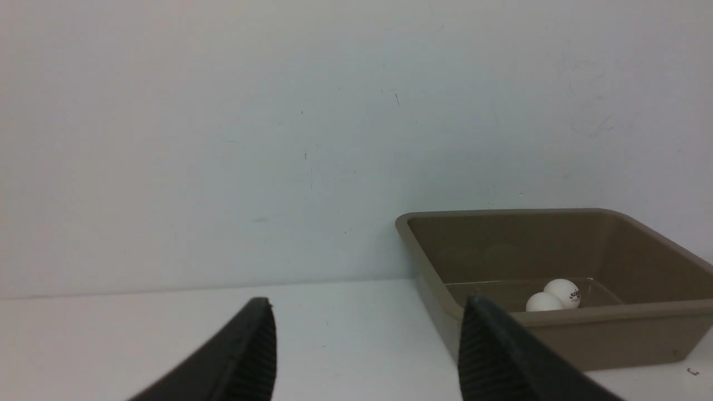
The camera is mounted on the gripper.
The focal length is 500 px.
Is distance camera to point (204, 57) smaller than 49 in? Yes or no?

yes

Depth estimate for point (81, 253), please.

Estimated at 22.4 in.

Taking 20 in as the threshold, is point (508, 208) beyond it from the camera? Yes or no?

yes

